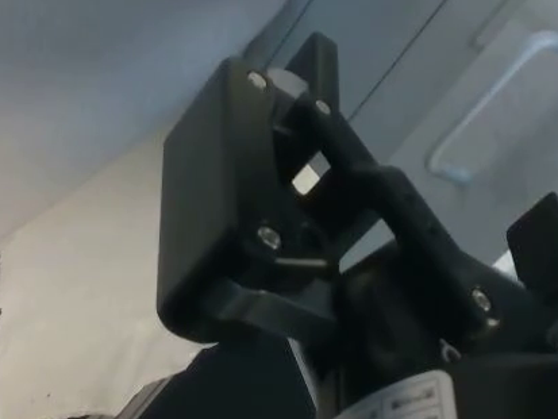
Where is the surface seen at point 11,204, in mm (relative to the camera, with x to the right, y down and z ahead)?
(-172, -3, 544)

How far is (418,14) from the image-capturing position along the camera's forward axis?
0.507m

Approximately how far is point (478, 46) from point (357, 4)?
0.298 ft

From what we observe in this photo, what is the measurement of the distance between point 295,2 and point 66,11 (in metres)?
0.167

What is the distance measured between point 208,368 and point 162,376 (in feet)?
0.501

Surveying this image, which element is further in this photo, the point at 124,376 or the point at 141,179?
the point at 124,376

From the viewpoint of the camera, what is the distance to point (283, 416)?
1310mm

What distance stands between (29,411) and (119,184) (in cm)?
36.9

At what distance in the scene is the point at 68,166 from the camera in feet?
1.781

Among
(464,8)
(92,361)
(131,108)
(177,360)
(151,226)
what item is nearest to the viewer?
(464,8)

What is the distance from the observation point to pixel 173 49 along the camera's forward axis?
52.4 cm

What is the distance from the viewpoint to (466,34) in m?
0.487

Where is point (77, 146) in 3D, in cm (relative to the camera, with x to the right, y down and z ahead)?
(-12.8, -4.0, 53.5)

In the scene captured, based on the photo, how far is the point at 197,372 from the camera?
3.875ft

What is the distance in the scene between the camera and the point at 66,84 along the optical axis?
498 millimetres

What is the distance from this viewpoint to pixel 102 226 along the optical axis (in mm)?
661

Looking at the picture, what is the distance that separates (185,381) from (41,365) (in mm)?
387

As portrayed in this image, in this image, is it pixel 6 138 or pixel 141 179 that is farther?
pixel 141 179

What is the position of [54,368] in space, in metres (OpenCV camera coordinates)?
(-0.223, 0.159, 0.829)

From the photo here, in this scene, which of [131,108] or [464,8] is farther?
[131,108]

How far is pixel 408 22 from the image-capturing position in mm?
512

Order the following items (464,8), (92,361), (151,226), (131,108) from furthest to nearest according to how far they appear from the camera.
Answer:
1. (92,361)
2. (151,226)
3. (131,108)
4. (464,8)

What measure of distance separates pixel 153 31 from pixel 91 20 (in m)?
0.045
